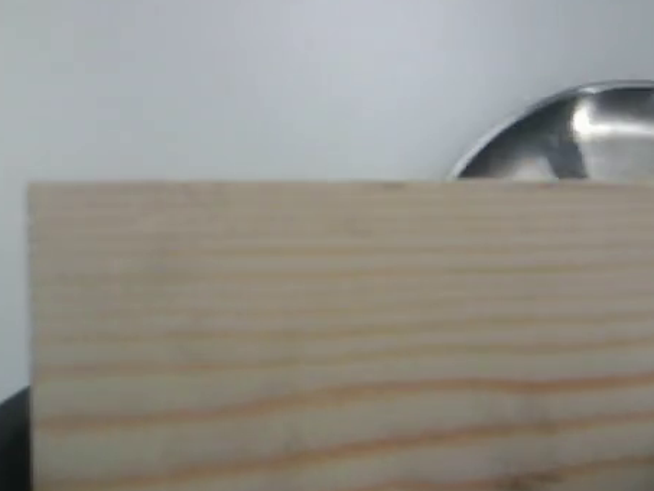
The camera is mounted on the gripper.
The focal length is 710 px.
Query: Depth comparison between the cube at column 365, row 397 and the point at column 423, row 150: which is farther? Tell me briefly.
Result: The point at column 423, row 150, I'd say.
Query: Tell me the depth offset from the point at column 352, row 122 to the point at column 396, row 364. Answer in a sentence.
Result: Depth difference is -30.0 cm.
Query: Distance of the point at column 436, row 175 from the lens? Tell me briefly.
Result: Looks like 37.7 cm.
